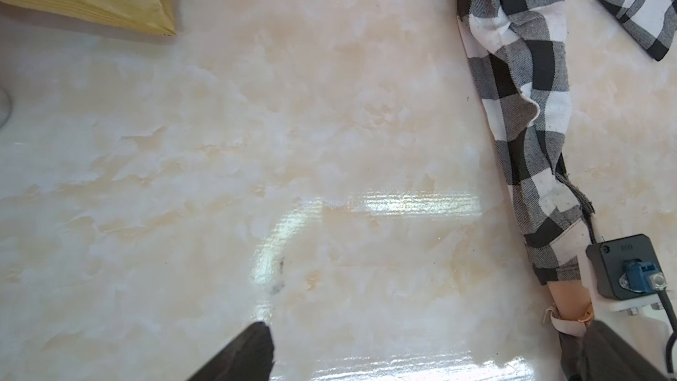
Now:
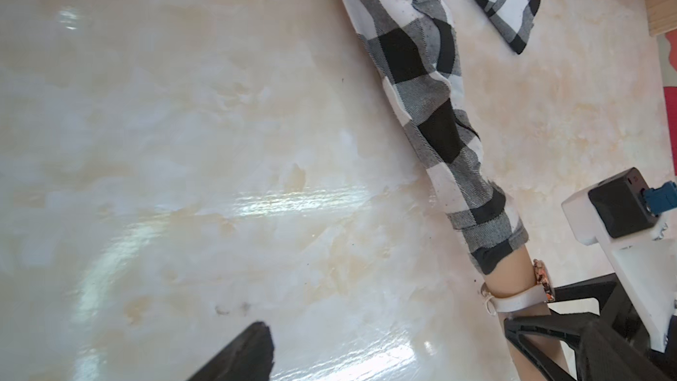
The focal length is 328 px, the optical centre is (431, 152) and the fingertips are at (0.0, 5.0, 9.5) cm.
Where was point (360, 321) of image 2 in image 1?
[479, 323]
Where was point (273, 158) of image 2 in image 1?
[409, 168]
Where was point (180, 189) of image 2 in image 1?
[342, 190]
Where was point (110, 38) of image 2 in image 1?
[303, 75]
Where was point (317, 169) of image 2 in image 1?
[444, 178]
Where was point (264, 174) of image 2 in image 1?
[402, 181]
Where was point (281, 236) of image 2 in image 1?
[413, 235]
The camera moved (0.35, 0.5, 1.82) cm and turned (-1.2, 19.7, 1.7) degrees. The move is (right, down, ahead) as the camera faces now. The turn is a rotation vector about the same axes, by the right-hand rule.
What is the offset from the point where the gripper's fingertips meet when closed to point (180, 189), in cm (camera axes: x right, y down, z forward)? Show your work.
In image 1: (342, 190)
Lens distortion: small
With the camera's turn undone = (342, 190) rotated by (1.2, -19.7, -1.7) degrees = (204, 194)
Parallax in x = 204 − 180 = 24 px
Pixels from centre = 204 − 431 = -227 px
Depth = (focal length × move right − pixels from centre × move ahead) / parallax = (328 × 0.35 − (-227) × 1.82) / 24 = (114.8 − (-413.14)) / 24 = 527.94 / 24 = 22.0 cm
Right of the camera = (x − centre x) × depth / focal length = (180 − 431) × 22.0 / 328 = -16.8 cm
Down from the camera = (y − centre y) × depth / focal length = (189 − 152) × 22.0 / 328 = 2.5 cm
Offset = (right, down, depth) − fingertips = (-16.8, 2.5, 22.0) − (0.0, 5.0, 9.5) = (-16.8, -2.5, 12.5) cm
Would closing now pinch that exact spot? no
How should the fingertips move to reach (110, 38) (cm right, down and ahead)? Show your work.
In image 1: (303, 75)
Lens distortion: small
With the camera's turn undone = (303, 75) rotated by (1.2, -19.7, -1.7) degrees = (141, 55)
Parallax in x = 141 − 110 = 31 px
Pixels from centre = 141 − 431 = -290 px
Depth = (focal length × move right − pixels from centre × move ahead) / parallax = (328 × 0.35 − (-290) × 1.82) / 31 = (114.8 − (-527.8)) / 31 = 642.6 / 31 = 20.7 cm
Right of the camera ≈ -20.3 cm
Down from the camera ≈ -6.7 cm
Offset = (right, down, depth) − fingertips = (-20.3, -6.7, 20.7) − (0.0, 5.0, 9.5) = (-20.3, -11.7, 11.2) cm
Would closing now pinch that exact spot? no
